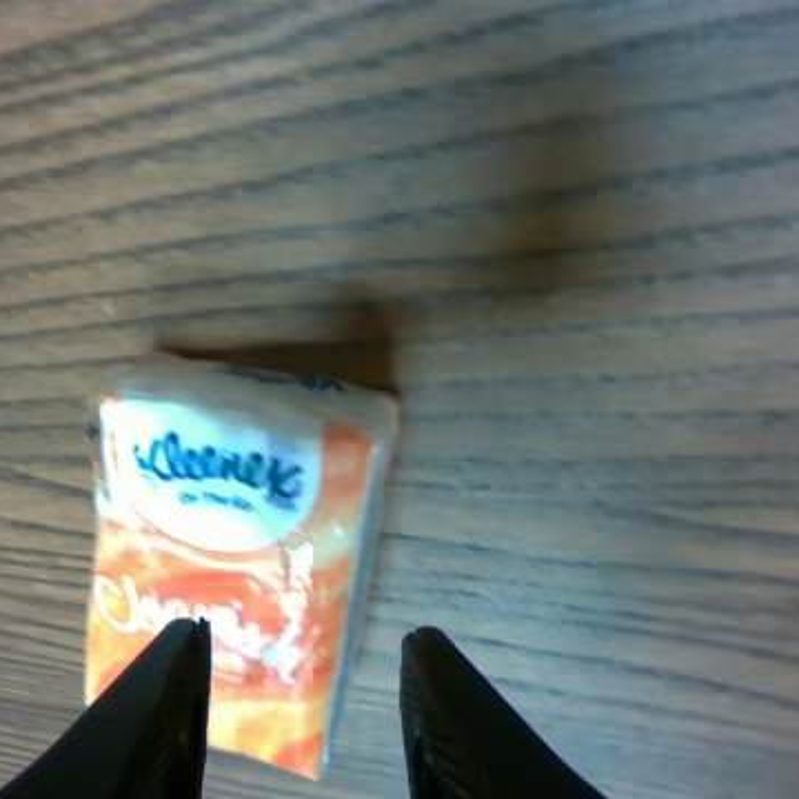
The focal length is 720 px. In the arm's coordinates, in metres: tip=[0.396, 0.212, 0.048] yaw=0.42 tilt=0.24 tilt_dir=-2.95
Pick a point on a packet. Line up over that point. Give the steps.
Packet: pixel (247, 451)
Spot straight below the gripper: (345, 549)
Error right in the image ≈ -0.016 m
Error up in the image ≈ 0.017 m
Image right, in the arm's axes = (cos(yaw), sin(yaw)) = (cos(0.42), sin(0.42)) = (0.913, 0.408)
Image up, in the arm's axes = (-sin(yaw), cos(yaw)) = (-0.408, 0.913)
Move = error right × image right + error up × image up = -0.016 × (0.913, 0.408) + 0.017 × (-0.408, 0.913) = (-0.022, 0.009) m
Goal = tip + move = (0.396, 0.212) + (-0.022, 0.009) = (0.374, 0.221) m
Distance to move = √((-0.022)² + 0.009²) = 0.024 m
Lined up already (within 0.02 m)? 0.024 ≥ 0.02, so no
